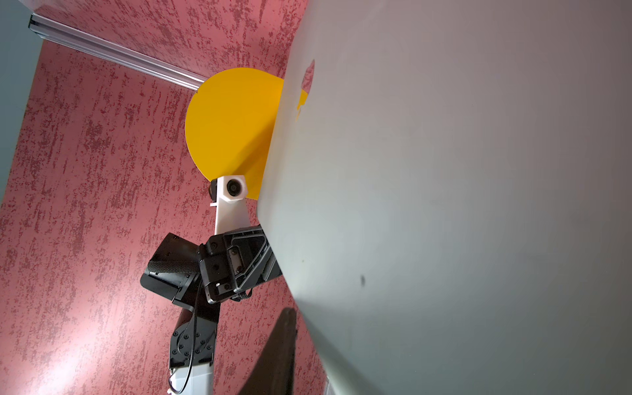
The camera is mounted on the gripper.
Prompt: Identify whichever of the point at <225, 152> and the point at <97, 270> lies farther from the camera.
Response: The point at <97, 270> is further away.

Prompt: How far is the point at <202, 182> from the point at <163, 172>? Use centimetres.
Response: About 10.3 cm apart.

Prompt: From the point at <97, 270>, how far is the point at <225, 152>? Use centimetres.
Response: It's about 53.3 cm.

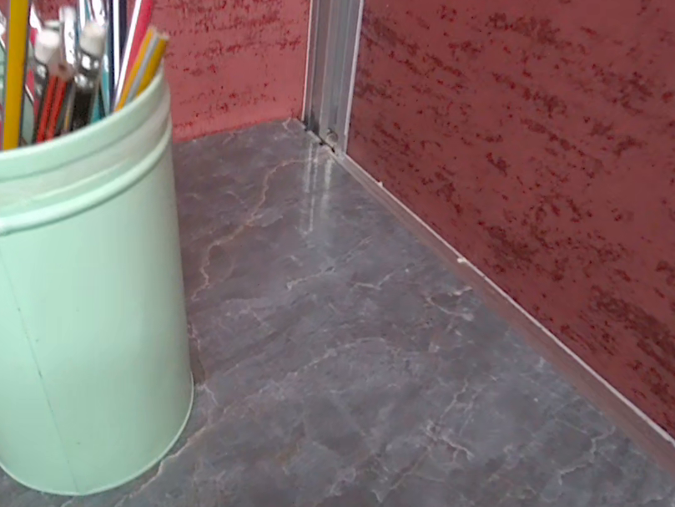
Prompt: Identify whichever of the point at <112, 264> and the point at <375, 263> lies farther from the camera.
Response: The point at <375, 263> is further away.

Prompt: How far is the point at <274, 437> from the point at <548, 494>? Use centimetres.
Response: About 11.8 cm apart.

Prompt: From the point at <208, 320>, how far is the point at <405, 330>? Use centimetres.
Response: It's about 11.0 cm.

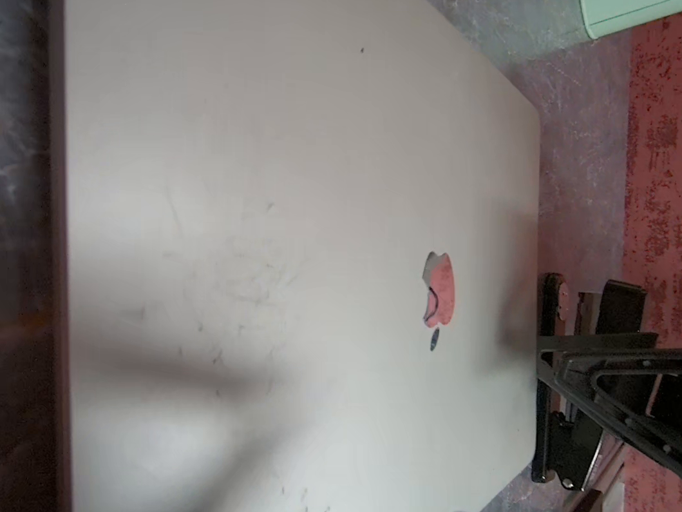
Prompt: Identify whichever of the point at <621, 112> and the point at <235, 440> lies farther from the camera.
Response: The point at <621, 112> is further away.

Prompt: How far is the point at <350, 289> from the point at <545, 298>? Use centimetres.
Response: About 27.7 cm apart.

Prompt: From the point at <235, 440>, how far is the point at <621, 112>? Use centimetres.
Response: It's about 67.1 cm.

